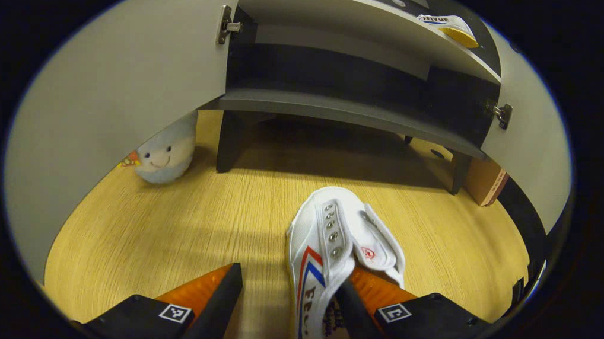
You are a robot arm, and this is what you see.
- farther from lens, the point at (401, 163) or the point at (318, 96): the point at (401, 163)
- estimated depth of the point at (165, 259): 14cm
- depth to the point at (249, 265): 16cm
